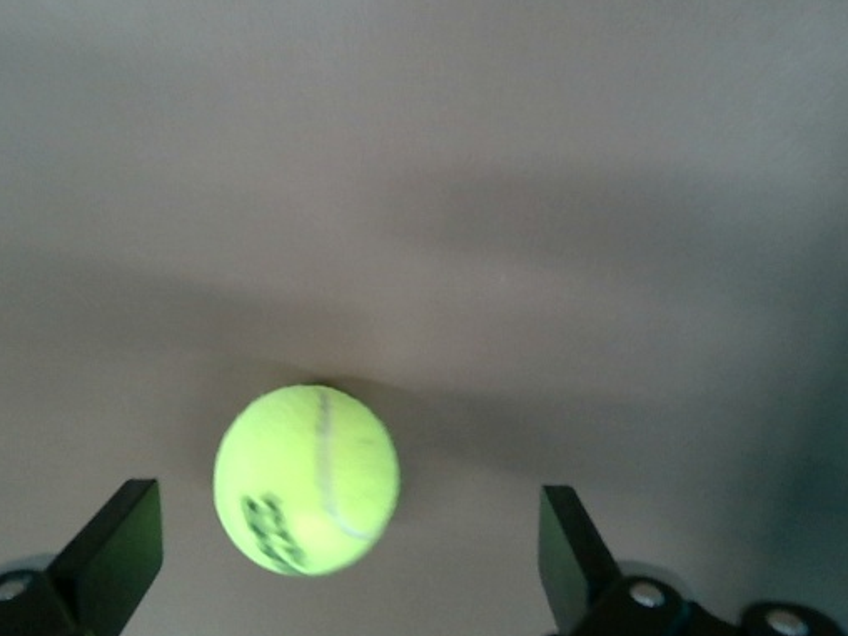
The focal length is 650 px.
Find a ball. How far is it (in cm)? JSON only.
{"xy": [307, 479], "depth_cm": 21.2}
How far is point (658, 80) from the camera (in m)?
0.230
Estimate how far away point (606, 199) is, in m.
0.242
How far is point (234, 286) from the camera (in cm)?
25.7
